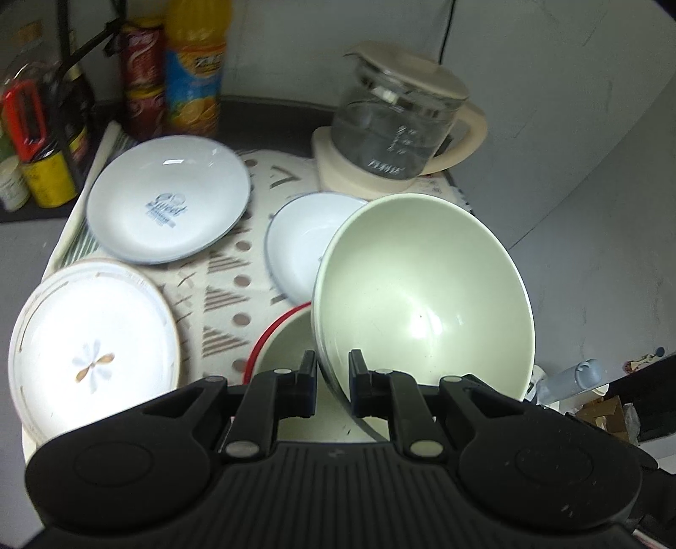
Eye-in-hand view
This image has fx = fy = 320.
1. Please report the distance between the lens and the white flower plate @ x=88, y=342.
23.4cm.
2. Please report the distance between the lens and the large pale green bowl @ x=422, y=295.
22.2cm.
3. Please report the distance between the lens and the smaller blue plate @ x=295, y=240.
35.9cm.
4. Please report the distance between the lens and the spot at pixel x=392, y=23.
33.7cm.
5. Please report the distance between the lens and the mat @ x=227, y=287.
31.3cm.
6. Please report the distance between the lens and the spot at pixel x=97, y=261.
25.2cm.
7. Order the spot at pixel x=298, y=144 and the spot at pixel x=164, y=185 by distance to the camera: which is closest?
The spot at pixel x=164, y=185.
